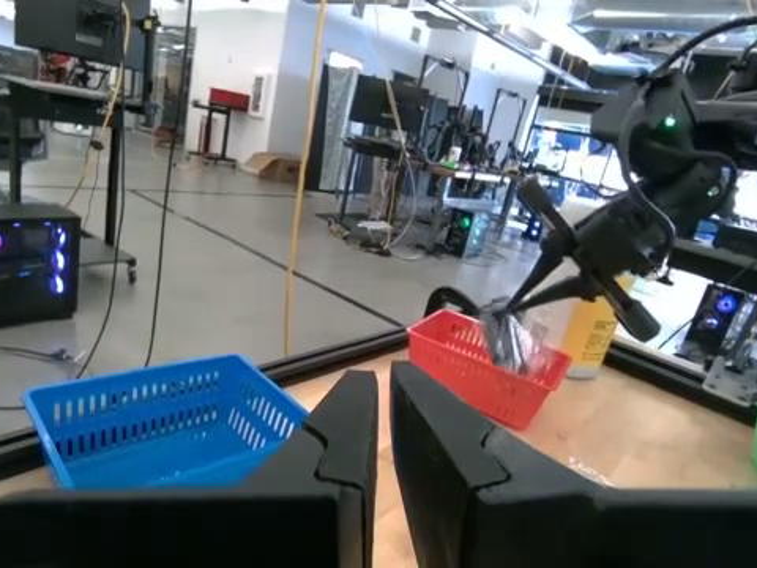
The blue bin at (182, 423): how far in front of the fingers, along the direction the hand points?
approx. 22.5 centimetres

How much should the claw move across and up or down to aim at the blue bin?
12.2 centimetres left and 16.8 centimetres down

